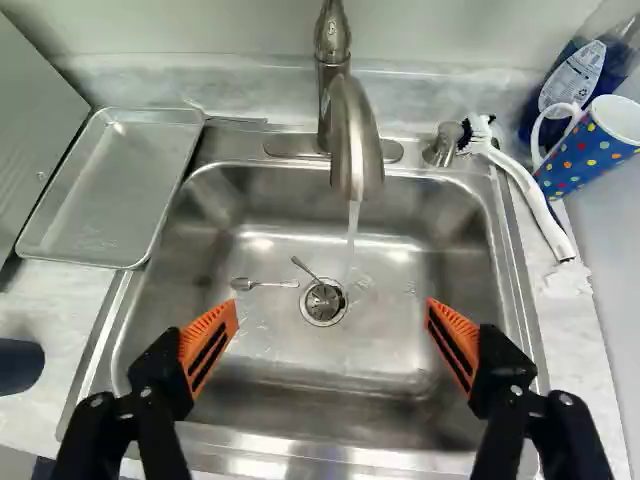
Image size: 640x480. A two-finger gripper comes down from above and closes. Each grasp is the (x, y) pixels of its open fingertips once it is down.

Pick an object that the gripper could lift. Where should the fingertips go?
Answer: [[426, 143], [461, 146]]

